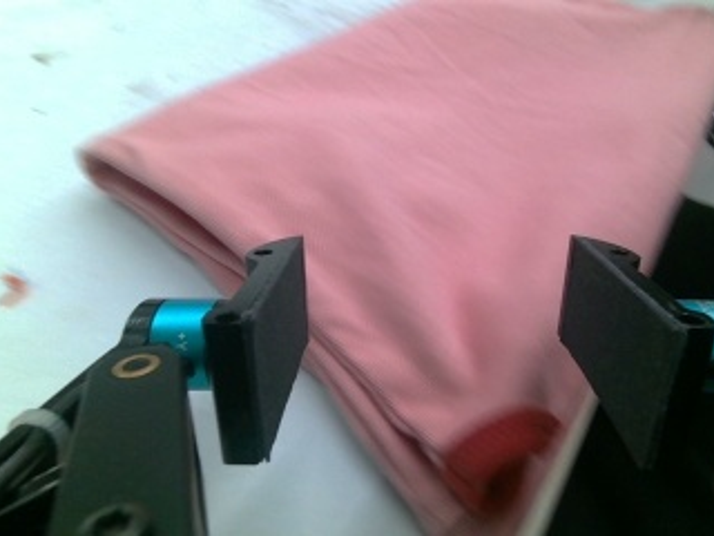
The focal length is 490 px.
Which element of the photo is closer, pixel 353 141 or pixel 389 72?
pixel 353 141

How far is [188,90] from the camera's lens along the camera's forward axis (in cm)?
22.9

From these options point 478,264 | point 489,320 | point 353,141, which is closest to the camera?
point 489,320

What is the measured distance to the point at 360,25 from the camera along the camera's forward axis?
26.2 cm

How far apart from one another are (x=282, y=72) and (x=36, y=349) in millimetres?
152

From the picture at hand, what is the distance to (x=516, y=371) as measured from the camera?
12.7 centimetres

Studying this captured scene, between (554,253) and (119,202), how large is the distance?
156 mm

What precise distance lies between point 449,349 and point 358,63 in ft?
0.55

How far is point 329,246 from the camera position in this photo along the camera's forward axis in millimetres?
162

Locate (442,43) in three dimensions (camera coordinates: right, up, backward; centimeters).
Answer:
(4.7, 12.3, -26.2)

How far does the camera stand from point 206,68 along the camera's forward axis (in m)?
0.24

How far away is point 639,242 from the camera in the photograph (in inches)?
7.17

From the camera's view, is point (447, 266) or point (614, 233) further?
point (614, 233)

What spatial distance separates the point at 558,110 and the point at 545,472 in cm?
19.6

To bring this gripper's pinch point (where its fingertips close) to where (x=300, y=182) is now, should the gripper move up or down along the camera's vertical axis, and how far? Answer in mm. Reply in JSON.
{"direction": "up", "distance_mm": 39}

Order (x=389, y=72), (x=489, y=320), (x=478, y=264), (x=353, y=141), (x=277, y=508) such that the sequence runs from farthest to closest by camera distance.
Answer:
1. (x=389, y=72)
2. (x=353, y=141)
3. (x=478, y=264)
4. (x=489, y=320)
5. (x=277, y=508)

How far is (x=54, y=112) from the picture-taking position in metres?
0.21

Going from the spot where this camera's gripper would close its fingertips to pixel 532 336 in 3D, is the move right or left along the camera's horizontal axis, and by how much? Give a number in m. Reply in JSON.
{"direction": "right", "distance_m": 0.034}

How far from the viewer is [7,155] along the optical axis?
0.19 m

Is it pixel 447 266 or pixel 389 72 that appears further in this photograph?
pixel 389 72

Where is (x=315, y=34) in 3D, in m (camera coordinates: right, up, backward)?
(-0.023, 0.132, -0.277)

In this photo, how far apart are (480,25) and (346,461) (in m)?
0.26

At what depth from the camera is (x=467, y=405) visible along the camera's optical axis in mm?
114

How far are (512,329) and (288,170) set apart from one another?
0.324ft

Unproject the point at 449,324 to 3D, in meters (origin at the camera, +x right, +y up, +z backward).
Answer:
(0.027, -0.016, -0.137)

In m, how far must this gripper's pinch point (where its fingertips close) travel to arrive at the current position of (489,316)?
0.04

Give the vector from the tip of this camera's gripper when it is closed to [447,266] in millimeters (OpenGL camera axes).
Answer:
(12, 8, -49)
